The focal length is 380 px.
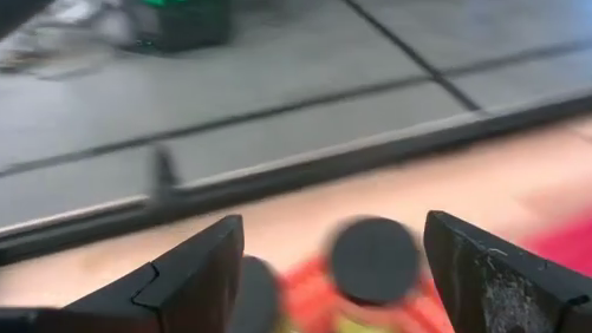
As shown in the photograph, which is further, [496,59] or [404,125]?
[496,59]

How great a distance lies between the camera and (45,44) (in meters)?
2.988

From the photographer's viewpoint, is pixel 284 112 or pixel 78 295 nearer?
pixel 78 295

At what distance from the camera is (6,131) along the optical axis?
7.152ft

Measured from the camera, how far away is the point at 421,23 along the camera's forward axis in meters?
2.685

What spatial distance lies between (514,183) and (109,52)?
3059mm

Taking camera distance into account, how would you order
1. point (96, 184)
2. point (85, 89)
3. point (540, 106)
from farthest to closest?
point (85, 89)
point (96, 184)
point (540, 106)

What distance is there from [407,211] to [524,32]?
2713 millimetres

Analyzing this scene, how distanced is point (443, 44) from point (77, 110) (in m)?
2.287

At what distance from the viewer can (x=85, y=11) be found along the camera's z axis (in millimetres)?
3191

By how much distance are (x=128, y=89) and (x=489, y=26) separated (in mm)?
2423

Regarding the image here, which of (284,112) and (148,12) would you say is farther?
(148,12)

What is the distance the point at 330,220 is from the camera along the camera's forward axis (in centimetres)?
31.9

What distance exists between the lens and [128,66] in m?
2.636

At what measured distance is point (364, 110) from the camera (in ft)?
6.380

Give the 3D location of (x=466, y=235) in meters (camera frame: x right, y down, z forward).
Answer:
(0.039, 0.016, 0.086)

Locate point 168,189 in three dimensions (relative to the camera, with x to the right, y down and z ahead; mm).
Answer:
(-108, 19, 326)

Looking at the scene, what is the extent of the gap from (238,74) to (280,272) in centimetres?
222.6

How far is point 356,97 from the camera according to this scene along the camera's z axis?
6.700 feet

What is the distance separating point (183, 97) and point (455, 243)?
2312 mm

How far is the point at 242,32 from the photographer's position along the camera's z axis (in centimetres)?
286.9

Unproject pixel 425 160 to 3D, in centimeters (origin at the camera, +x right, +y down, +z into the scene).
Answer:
(12.5, -0.6, 36.4)

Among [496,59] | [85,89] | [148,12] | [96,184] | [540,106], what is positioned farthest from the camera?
[148,12]
